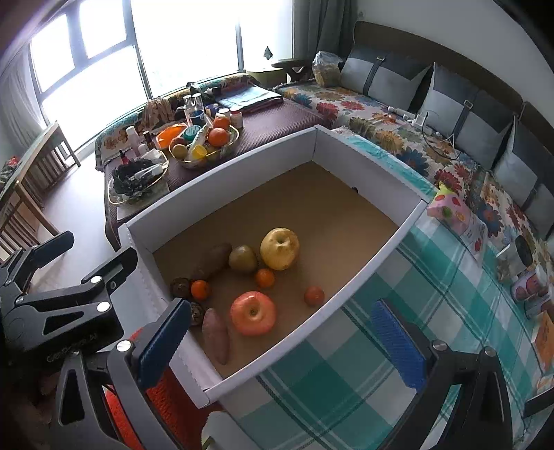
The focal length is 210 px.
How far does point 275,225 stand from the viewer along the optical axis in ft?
1.33

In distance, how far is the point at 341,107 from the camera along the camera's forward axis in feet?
3.02

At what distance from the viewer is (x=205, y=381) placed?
0.657 feet

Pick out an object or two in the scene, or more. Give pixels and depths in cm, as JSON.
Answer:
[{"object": "yellow apple", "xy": [279, 249], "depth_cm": 32.8}, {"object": "red apple", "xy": [252, 313], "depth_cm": 27.7}]

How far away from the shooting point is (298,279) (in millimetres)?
345

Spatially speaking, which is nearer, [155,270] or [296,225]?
[155,270]

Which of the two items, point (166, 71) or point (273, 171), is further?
point (166, 71)

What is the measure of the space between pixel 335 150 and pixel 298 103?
0.81 m

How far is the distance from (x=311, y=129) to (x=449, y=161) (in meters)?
0.77

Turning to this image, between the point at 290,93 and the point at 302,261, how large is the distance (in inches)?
43.73

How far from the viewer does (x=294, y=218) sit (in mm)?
414

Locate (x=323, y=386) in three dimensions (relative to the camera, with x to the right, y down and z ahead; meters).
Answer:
(0.065, 0.218, 0.254)

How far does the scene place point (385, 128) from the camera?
0.81 m

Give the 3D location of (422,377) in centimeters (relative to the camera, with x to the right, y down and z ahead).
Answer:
(5.4, 5.3, 5.4)

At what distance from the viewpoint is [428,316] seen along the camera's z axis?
0.30m

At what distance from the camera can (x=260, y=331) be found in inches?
10.77

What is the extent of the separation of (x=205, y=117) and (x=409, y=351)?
845 millimetres

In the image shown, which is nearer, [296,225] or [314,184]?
[296,225]
